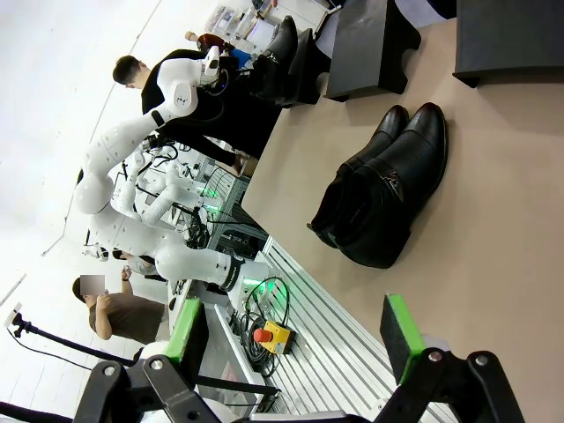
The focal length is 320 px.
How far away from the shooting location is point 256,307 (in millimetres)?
1052

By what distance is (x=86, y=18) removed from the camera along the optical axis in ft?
9.869

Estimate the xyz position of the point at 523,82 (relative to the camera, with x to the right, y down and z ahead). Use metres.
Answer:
(0.327, -0.184, 0.316)

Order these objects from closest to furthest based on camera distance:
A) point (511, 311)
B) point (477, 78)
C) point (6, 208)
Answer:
point (511, 311), point (477, 78), point (6, 208)

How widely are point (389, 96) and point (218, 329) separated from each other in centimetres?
103.4

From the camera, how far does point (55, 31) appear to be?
2.891 metres

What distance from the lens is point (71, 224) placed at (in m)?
3.866

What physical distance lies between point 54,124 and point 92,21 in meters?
1.455

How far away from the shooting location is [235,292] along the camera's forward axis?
105.4 cm

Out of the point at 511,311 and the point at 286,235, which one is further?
the point at 286,235

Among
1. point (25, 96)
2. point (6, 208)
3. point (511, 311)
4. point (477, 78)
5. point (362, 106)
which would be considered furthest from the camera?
point (6, 208)

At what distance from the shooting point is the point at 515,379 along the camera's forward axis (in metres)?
0.229

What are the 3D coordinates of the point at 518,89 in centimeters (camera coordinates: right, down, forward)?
(31.9, -17.4, 32.3)

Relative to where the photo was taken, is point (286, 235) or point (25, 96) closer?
point (286, 235)

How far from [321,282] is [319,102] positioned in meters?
0.558

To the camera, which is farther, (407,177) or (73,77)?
(73,77)

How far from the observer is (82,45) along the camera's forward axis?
312.5 cm

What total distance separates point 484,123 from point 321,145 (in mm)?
475

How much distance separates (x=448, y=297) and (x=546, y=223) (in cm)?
15.0

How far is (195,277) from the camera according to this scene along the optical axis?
100.5 cm

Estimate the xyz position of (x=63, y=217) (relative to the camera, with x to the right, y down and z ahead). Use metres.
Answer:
(-3.097, -0.009, 3.791)

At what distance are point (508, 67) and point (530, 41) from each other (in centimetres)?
4.7

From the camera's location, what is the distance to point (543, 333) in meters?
0.224
